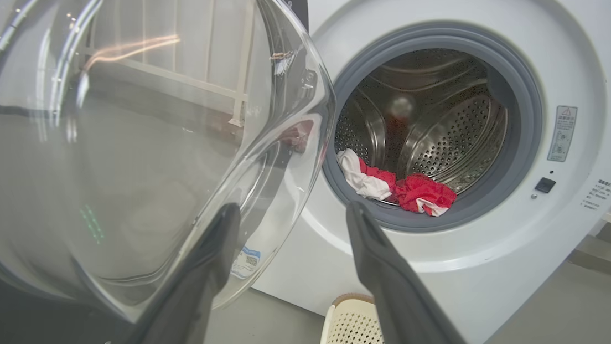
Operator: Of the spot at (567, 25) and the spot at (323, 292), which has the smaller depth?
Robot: the spot at (567, 25)
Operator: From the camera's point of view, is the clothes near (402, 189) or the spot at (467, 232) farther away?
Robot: the clothes near (402, 189)
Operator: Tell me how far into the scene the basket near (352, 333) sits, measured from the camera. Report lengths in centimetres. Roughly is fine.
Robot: around 59 cm
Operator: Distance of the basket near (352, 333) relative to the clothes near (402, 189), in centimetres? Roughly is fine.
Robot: around 34 cm
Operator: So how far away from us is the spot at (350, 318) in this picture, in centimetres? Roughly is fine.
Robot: around 58 cm
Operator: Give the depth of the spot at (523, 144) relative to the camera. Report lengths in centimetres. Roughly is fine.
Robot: around 42 cm
